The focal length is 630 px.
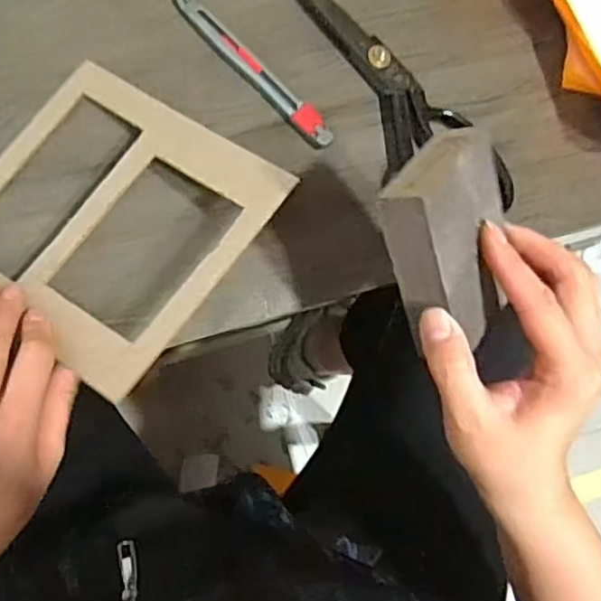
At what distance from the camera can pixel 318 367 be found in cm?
89.9

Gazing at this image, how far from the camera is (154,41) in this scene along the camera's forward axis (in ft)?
1.396

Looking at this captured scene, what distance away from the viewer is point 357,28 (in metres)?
0.452

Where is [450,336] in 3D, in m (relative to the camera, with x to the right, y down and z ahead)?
(0.071, 0.019, 0.327)

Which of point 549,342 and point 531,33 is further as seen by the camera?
point 531,33

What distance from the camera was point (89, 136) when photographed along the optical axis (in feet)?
1.319

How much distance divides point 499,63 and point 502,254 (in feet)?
0.723

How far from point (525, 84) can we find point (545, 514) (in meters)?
0.303

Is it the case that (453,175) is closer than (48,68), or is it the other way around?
(453,175)

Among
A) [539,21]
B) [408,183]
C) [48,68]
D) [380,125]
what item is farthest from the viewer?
[539,21]

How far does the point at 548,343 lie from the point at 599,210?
18.9 centimetres

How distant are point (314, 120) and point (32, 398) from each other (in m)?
0.262

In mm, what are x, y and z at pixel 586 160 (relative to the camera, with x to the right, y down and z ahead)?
(197, -98, 496)

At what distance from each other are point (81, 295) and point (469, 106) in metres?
0.300

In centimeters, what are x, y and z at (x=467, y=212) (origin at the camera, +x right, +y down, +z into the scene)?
(7.9, -4.2, 33.0)

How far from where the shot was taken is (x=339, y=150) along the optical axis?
45.2 centimetres

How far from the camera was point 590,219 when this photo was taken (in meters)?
0.475

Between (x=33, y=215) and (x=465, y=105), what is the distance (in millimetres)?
307

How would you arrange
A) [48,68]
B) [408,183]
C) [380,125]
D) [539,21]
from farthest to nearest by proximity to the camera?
[539,21]
[380,125]
[48,68]
[408,183]

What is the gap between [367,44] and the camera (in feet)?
1.482

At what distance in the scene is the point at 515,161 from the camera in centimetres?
48.1

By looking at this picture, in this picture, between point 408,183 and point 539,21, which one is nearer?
point 408,183

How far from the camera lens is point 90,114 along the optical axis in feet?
1.325
